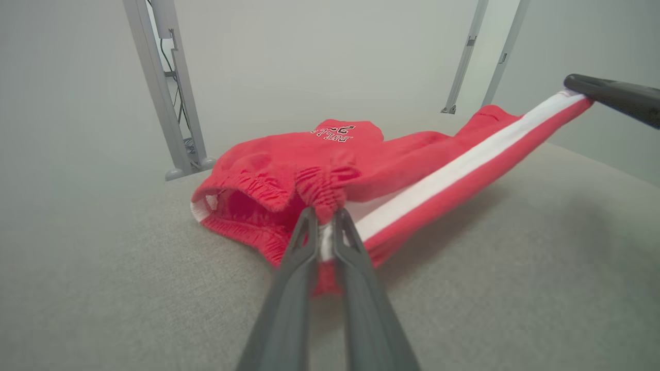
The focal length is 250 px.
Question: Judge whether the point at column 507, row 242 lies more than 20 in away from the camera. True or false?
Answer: false

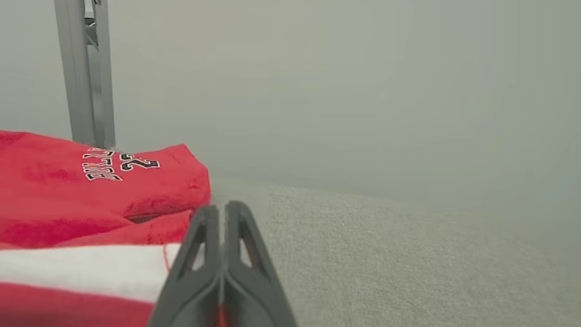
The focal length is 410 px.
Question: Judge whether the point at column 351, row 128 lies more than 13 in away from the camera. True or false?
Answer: true

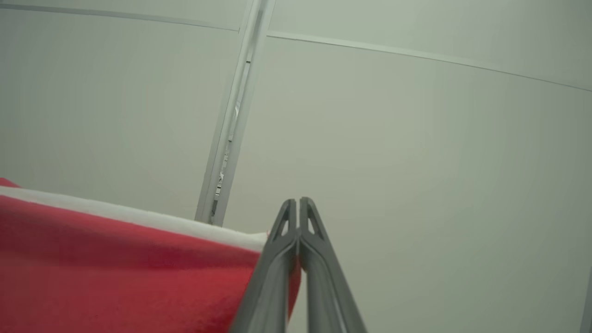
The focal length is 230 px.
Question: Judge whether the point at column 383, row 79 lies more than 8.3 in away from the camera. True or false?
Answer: true

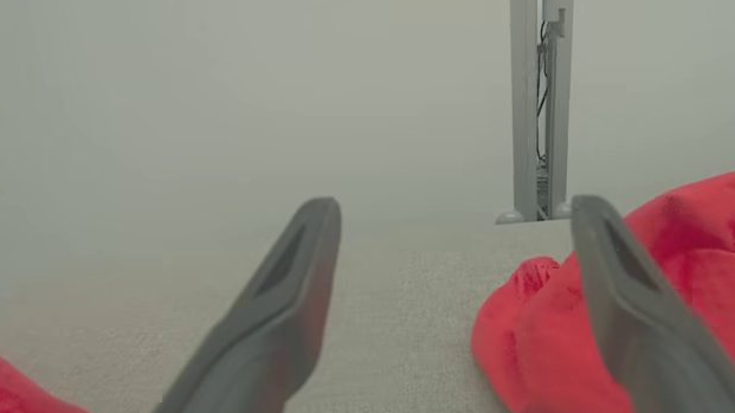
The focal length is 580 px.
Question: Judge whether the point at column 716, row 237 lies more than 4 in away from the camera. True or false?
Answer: true

